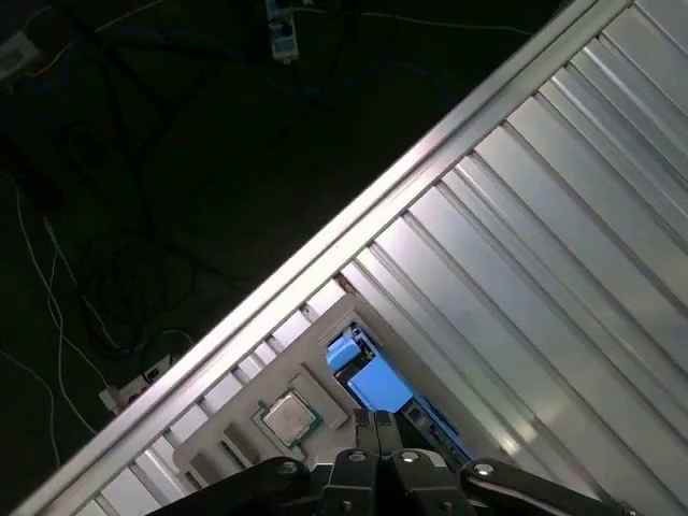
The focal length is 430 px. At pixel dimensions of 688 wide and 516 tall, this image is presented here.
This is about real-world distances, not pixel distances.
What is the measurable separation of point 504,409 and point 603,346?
10.1 centimetres

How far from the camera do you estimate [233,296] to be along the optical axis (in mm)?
1193

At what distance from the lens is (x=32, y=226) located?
1212mm

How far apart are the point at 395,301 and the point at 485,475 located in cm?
26.4

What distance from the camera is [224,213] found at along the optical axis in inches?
47.29

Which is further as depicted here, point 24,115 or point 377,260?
point 24,115

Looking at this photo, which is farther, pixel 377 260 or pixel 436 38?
pixel 436 38

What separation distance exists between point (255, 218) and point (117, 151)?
44.4 centimetres

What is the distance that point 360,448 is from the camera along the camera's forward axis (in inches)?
4.53

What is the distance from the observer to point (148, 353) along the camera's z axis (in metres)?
1.199

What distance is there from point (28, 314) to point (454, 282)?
1321 millimetres

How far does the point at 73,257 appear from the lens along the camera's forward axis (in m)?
1.209

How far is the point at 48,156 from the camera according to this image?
1.210 metres

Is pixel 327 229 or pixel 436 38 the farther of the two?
pixel 436 38

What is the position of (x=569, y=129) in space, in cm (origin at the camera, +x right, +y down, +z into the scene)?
(19.9, -11.8, 37.2)

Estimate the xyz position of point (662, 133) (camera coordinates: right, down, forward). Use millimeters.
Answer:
(282, -115, 371)

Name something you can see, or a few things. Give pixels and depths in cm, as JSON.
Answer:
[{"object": "ribbed silver table", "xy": [538, 270], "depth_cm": 36.6}, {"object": "blue-edged dark flat disk", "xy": [374, 383], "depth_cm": 20.6}]

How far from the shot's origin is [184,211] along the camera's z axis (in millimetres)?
1203
